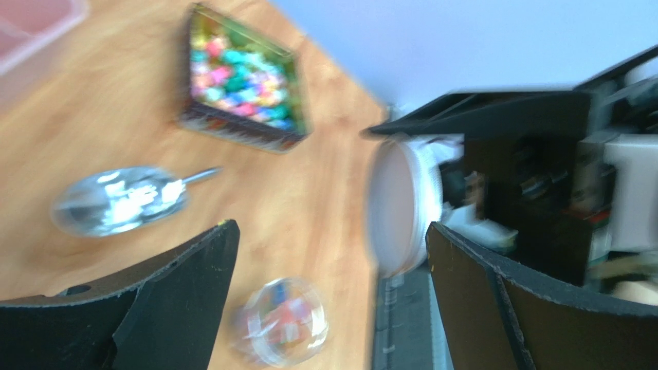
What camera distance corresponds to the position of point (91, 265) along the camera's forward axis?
0.29 m

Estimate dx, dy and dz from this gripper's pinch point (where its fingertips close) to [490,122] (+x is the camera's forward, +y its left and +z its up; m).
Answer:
(0.032, -0.086, 0.055)

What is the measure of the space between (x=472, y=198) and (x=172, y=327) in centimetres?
22.2

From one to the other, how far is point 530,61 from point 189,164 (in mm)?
773

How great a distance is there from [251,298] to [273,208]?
0.12m

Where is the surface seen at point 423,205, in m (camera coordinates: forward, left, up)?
(0.167, -0.045, -0.009)

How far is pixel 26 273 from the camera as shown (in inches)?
10.12

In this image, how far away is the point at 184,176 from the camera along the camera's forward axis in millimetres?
381

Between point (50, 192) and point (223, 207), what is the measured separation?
0.528 feet

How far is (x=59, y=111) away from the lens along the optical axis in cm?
32.1

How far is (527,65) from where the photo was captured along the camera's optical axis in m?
0.77

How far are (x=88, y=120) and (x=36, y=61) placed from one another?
73 mm

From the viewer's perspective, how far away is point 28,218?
27.1cm

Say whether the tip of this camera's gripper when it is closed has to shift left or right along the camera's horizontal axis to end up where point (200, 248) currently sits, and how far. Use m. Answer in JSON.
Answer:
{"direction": "left", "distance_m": 0.042}

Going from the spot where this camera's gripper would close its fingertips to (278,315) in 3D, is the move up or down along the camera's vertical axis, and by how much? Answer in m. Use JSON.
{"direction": "down", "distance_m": 0.110}

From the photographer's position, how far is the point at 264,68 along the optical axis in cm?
53.7

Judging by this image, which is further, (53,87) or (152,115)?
(152,115)

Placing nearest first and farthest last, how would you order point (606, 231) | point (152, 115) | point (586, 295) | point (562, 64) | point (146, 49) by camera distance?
point (586, 295)
point (606, 231)
point (152, 115)
point (146, 49)
point (562, 64)

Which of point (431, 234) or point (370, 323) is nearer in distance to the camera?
point (431, 234)

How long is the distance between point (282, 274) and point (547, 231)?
0.30 meters

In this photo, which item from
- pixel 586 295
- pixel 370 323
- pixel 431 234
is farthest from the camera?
pixel 370 323

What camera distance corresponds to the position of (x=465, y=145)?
0.24m

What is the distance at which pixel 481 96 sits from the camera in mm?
214

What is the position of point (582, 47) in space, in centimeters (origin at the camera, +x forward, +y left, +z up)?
(72.4, -54.6, 31.0)

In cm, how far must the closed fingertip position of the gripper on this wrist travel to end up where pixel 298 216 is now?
33.0

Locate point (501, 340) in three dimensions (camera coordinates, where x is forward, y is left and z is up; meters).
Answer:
(0.082, -0.041, -0.038)
